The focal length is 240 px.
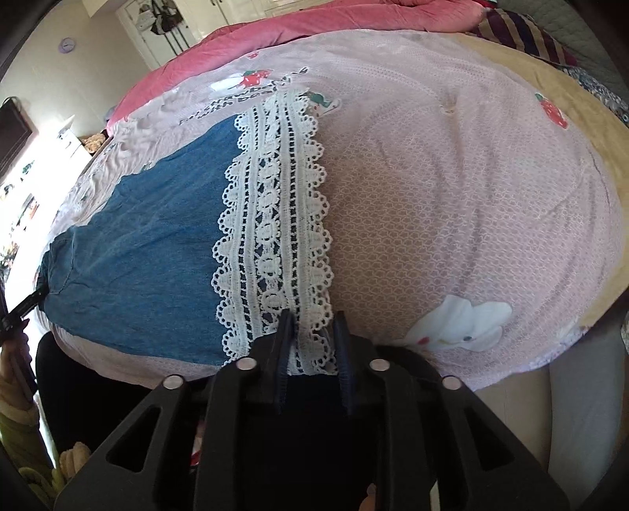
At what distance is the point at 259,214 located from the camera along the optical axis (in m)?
0.136

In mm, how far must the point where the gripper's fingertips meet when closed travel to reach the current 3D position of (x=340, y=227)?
56

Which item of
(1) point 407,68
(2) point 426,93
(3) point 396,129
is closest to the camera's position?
(3) point 396,129

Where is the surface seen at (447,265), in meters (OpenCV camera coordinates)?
(0.073, 0.003, 0.115)

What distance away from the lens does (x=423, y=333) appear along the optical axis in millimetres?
121

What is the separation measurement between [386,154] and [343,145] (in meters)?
0.032

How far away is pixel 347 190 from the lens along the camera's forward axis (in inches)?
5.56

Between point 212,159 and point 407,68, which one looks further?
point 407,68

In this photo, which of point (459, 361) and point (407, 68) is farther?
point (407, 68)

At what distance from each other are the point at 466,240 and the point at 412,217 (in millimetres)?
35

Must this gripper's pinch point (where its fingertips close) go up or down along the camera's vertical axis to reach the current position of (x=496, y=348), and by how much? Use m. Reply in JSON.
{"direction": "down", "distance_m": 0.025}

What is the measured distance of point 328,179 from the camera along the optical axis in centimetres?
14.7

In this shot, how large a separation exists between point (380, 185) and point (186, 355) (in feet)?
0.535

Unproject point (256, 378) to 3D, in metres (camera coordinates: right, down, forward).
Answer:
(-0.018, 0.039, 0.070)

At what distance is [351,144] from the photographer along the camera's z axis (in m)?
0.158

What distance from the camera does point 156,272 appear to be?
0.152 metres

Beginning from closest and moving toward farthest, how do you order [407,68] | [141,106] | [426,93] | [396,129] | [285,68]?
[396,129]
[426,93]
[407,68]
[285,68]
[141,106]

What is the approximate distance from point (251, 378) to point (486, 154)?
184 millimetres

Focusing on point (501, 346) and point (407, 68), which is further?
point (407, 68)

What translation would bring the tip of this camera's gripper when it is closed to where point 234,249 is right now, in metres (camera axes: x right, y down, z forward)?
(-0.046, -0.042, 0.006)

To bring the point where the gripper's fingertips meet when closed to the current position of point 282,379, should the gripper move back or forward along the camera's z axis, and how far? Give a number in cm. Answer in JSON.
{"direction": "back", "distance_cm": 5.6}

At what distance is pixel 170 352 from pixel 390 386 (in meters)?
0.147

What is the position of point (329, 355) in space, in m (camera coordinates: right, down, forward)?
(0.008, 0.046, 0.110)

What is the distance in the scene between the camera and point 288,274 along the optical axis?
4.70 inches

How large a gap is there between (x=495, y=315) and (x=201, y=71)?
2.986ft

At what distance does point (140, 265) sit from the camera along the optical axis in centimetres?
16.1

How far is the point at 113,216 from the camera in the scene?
0.726ft
